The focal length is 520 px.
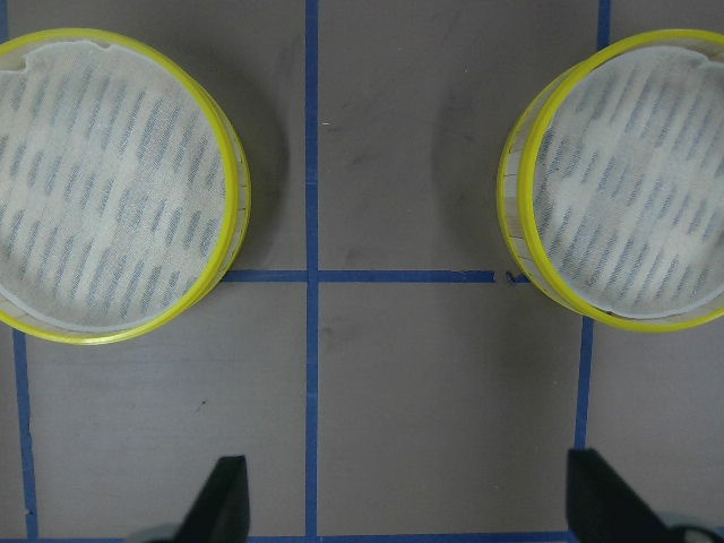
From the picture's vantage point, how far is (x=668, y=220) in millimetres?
417

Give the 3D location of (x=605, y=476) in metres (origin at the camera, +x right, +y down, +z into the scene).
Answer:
(0.057, 0.051, 0.126)

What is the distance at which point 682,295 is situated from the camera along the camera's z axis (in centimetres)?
42.4

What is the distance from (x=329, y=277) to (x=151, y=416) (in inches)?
7.63

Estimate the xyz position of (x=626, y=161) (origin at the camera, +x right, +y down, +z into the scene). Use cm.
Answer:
(20.3, -8.4, 41.1)

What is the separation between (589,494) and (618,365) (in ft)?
1.20

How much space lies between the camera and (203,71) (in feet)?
1.35

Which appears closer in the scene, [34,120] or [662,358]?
[34,120]

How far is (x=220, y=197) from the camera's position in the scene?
39.9 centimetres

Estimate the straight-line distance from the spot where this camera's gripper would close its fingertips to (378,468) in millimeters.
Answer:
321

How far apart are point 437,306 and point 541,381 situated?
114 millimetres

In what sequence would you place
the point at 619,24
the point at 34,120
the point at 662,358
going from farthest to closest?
1. the point at 662,358
2. the point at 619,24
3. the point at 34,120

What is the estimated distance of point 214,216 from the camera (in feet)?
1.32

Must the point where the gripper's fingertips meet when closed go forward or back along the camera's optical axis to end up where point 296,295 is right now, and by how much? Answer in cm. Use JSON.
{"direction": "forward", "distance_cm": 27.8}

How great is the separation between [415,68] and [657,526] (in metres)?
0.38

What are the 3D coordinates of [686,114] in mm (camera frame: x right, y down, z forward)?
(249, -120, 408)

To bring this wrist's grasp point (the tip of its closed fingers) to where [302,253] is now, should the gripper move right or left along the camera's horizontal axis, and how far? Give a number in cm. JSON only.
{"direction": "left", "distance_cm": 6.6}

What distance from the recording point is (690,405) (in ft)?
1.52

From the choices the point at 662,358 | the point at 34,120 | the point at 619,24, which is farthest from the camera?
the point at 662,358

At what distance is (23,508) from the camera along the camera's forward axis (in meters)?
0.45

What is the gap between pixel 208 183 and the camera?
1.307 feet

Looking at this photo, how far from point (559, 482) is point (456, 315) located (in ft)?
0.59

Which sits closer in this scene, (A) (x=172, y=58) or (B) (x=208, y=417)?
(A) (x=172, y=58)

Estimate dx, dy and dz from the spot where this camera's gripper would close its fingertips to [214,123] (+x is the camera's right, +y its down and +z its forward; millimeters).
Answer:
(-116, -159, 198)

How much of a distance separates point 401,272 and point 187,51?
0.24 meters

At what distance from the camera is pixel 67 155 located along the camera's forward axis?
1.290ft

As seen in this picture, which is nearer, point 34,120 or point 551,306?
point 34,120
